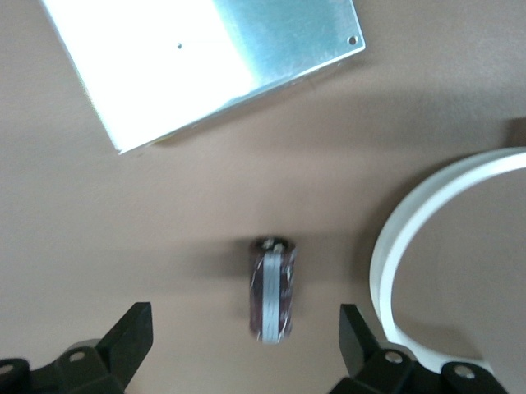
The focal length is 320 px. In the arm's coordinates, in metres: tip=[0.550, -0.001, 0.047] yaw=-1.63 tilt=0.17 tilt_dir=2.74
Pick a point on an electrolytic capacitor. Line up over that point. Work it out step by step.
Electrolytic capacitor: at (271, 288)
Going straight down, the gripper lands at: (251, 290)
Offset right in the picture ≈ 0.012 m
Offset up in the picture ≈ 0.003 m
Picture right, in the arm's axes = (cos(yaw), sin(yaw)) = (cos(-1.63), sin(-1.63)) = (-0.059, -0.998)
Picture up, in the arm's axes = (-sin(yaw), cos(yaw)) = (0.998, -0.059)
Move = offset right × picture right + offset up × picture up = 0.012 × (-0.059, -0.998) + 0.003 × (0.998, -0.059) = (0.002, -0.012) m
New position = tip + move = (0.550, -0.001) + (0.002, -0.012) = (0.552, -0.013) m
Distance to move = √(0.002² + (-0.012)²) = 0.012 m
Already lined up (within 0.02 m)? 0.012 < 0.02, so yes
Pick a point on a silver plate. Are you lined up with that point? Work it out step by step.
Silver plate: at (205, 58)
Going straight down, the gripper lands at: (251, 290)
Offset right in the picture ≈ -0.017 m
Offset up in the picture ≈ 0.129 m
Picture right, in the arm's axes = (cos(yaw), sin(yaw)) = (cos(-1.63), sin(-1.63)) = (-0.059, -0.998)
Picture up, in the arm's axes = (-sin(yaw), cos(yaw)) = (0.998, -0.059)
Move = offset right × picture right + offset up × picture up = -0.017 × (-0.059, -0.998) + 0.129 × (0.998, -0.059) = (0.130, 0.009) m
New position = tip + move = (0.550, -0.001) + (0.130, 0.009) = (0.680, 0.008) m
Distance to move = √(0.130² + 0.009²) = 0.130 m
Lined up (within 0.02 m)? 0.130 ≥ 0.02, so no
